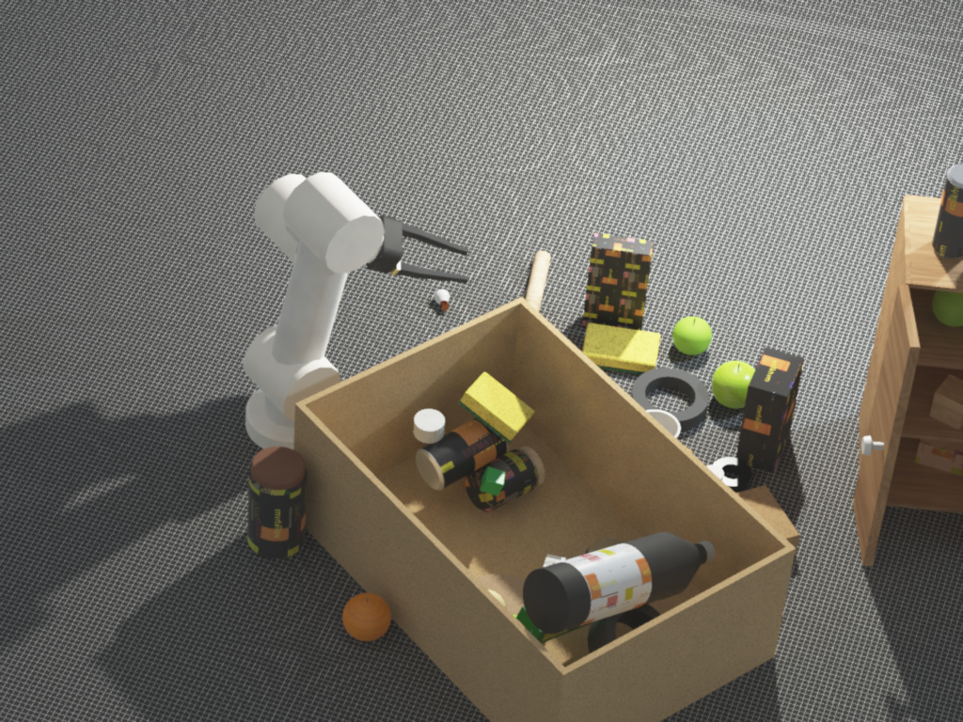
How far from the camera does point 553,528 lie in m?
4.606

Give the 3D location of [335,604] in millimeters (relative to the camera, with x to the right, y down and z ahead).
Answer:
(-204, 341, 4475)

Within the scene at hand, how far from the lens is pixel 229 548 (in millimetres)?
4540

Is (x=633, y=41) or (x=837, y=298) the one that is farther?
(x=633, y=41)

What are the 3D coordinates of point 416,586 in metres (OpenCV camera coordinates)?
(-0.089, 0.307, 4.363)

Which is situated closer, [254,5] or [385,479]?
[385,479]

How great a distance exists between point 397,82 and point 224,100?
0.292m

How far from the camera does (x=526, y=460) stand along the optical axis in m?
4.614

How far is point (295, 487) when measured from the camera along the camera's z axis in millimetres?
4444

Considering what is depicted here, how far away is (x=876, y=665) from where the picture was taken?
4460 mm

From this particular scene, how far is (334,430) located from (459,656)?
1.305 feet

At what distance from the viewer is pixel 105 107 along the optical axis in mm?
5234

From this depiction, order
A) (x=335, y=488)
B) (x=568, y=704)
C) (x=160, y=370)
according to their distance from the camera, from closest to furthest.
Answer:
(x=568, y=704) < (x=335, y=488) < (x=160, y=370)

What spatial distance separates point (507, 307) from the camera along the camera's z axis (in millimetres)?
4619

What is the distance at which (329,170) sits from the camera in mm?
5156

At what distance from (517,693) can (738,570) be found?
1.282 ft

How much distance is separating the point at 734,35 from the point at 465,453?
4.095 feet
